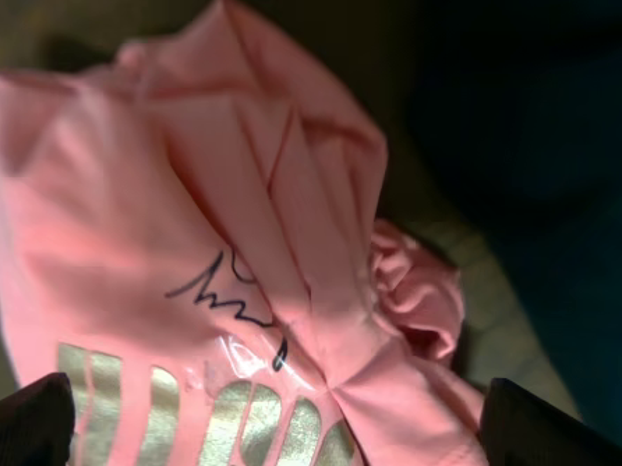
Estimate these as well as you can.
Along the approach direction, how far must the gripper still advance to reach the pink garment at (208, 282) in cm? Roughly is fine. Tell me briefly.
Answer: Something like 3cm.
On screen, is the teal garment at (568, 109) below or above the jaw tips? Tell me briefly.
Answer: In the picture, the teal garment at (568, 109) is above the jaw tips.
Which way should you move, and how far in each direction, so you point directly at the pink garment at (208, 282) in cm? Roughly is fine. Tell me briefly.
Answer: Move 2cm left and 1cm up to align with the pink garment at (208, 282).
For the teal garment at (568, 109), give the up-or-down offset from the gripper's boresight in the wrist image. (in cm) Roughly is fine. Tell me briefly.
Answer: Offset is 5cm up.
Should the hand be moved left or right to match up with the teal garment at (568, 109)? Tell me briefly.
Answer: Looks like right.
